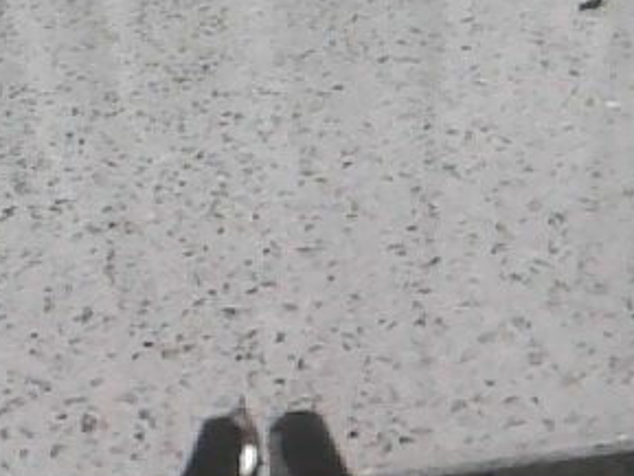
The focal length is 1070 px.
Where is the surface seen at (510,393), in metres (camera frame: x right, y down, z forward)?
(0.032, 0.025, 0.179)

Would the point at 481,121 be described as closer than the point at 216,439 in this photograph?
No

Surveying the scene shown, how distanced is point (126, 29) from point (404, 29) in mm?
74

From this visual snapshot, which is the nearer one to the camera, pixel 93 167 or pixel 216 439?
pixel 216 439

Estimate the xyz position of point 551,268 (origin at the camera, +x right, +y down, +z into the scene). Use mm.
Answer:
(43, 6, 202)

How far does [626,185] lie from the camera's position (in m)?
0.221

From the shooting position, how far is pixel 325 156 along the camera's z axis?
0.233m

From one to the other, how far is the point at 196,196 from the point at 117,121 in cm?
3.7

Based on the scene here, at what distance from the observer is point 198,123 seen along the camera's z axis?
0.803ft

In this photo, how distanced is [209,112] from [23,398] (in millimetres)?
91

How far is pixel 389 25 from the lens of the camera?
277 mm

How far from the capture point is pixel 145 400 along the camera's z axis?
0.593 feet

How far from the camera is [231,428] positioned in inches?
4.28

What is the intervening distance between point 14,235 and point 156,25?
9.0 cm

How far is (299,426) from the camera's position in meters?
0.110

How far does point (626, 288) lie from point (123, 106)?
0.122 meters

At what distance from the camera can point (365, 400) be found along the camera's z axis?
0.587 ft

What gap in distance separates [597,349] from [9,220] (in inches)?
4.66

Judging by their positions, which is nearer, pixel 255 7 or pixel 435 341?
pixel 435 341

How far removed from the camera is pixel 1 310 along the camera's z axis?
0.653 ft

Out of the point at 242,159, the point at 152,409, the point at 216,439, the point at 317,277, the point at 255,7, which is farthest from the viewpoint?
the point at 255,7

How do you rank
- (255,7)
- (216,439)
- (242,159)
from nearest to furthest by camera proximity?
(216,439), (242,159), (255,7)

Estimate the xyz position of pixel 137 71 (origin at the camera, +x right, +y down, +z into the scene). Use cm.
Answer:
(-4.5, -4.2, 26.4)
